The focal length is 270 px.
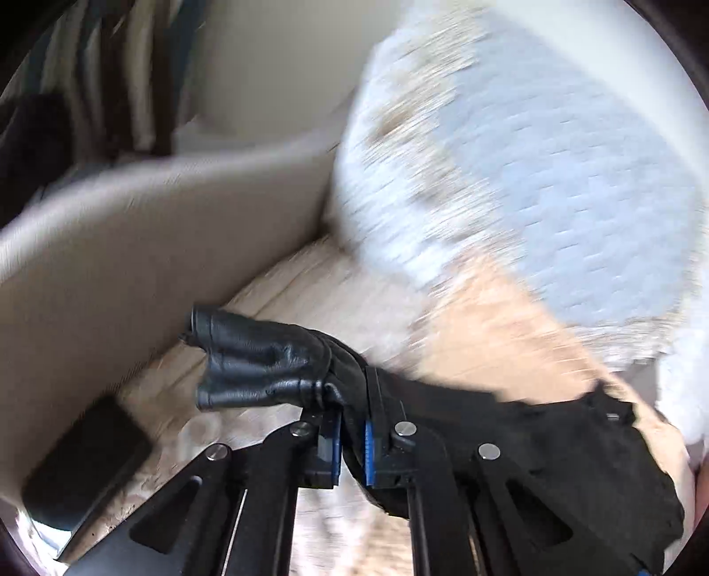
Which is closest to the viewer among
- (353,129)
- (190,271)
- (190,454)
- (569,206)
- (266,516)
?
(266,516)

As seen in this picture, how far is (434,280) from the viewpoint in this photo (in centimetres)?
35.4

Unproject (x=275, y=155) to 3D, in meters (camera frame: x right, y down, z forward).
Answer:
(-0.079, -0.156, 0.250)

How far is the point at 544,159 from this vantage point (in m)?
0.26

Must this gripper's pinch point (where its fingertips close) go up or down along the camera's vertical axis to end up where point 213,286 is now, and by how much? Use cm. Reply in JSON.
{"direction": "up", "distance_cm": 5.0}

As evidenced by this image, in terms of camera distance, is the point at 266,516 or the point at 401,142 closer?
the point at 266,516

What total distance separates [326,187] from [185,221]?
21.9 centimetres

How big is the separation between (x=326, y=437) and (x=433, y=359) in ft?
0.61

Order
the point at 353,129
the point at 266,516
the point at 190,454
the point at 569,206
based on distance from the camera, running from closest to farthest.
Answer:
1. the point at 266,516
2. the point at 190,454
3. the point at 569,206
4. the point at 353,129

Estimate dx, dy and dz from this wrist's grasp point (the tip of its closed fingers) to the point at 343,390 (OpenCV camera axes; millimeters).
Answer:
(-2, -4, -39)

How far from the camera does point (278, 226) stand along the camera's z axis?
281 mm

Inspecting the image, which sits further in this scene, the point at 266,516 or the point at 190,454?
the point at 190,454

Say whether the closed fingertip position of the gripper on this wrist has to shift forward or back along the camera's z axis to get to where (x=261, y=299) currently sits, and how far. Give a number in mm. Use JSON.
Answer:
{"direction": "forward", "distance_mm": 123}

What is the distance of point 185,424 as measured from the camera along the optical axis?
5.81 inches

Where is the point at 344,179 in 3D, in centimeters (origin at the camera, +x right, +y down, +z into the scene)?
(-0.7, -17.8, 36.6)

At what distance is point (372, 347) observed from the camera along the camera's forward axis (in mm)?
245

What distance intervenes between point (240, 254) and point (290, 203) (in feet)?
0.29

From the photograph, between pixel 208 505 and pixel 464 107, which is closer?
pixel 208 505

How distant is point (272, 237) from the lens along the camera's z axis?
0.916ft

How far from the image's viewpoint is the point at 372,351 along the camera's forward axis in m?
0.24

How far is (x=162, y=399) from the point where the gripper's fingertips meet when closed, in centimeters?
14.5

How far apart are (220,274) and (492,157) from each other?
1.175ft

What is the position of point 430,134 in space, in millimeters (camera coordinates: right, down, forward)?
(108, -228, 306)

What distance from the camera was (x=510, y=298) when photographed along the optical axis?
296 millimetres

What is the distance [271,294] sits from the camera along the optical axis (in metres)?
0.26

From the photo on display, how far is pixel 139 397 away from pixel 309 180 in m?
0.29

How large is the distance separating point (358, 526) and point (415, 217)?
346 millimetres
